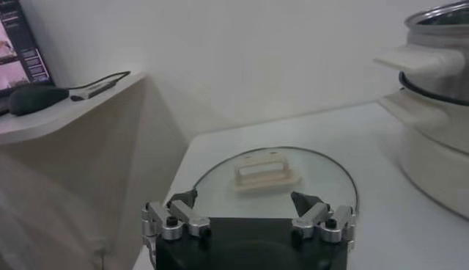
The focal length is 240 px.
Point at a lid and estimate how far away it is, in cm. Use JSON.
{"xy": [246, 186], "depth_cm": 38.2}
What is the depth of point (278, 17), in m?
0.532
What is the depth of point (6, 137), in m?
0.327
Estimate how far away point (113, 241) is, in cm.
88.5
